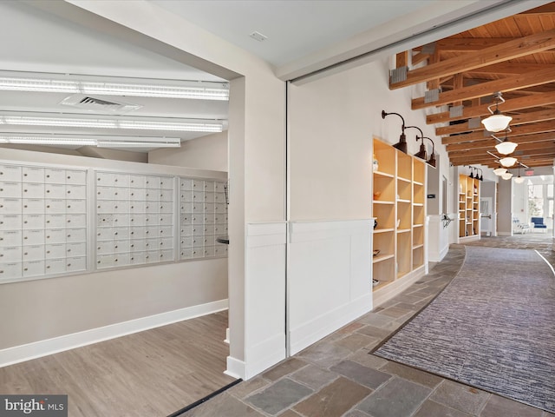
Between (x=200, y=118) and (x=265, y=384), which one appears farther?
(x=200, y=118)

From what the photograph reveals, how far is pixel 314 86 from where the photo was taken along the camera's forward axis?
9.83 ft

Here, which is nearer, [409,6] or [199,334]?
[409,6]

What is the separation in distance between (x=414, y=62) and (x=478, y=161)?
257 inches

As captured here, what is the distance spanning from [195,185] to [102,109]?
4.08 feet

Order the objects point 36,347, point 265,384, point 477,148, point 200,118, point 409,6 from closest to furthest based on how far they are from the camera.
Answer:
point 409,6 < point 265,384 < point 36,347 < point 200,118 < point 477,148

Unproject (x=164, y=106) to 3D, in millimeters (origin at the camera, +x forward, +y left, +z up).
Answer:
(3631, 1252, 1127)

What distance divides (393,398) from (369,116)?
10.1 ft

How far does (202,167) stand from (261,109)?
2.68m

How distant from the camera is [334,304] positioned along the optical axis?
3.23 m

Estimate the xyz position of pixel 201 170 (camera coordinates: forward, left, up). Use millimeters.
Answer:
(4012, 927, 461)

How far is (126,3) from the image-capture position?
5.44ft

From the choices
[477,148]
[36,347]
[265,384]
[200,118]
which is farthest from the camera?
[477,148]

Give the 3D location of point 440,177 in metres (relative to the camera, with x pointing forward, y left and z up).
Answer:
(7.64, -3.80, 0.72)

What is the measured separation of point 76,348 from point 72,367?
0.38 meters

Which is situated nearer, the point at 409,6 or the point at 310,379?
the point at 409,6

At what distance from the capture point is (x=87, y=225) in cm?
310

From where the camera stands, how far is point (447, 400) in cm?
205

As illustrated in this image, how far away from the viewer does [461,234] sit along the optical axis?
40.1 feet

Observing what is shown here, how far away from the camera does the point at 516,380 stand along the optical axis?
2285 millimetres

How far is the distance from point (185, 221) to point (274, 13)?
8.46 feet

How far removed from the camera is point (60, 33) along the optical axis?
212cm

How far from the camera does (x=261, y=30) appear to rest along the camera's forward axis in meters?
2.10
